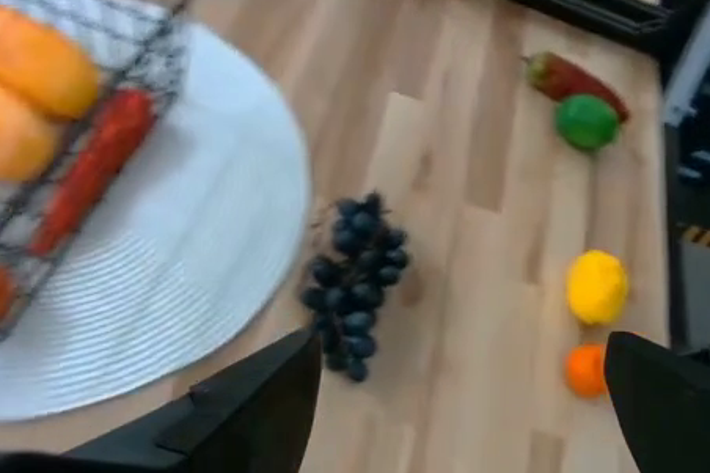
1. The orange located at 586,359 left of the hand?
no
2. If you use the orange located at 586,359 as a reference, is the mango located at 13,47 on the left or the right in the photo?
left
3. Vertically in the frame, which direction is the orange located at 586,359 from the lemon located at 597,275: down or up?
down
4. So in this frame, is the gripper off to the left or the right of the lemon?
left
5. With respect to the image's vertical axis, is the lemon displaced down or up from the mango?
down
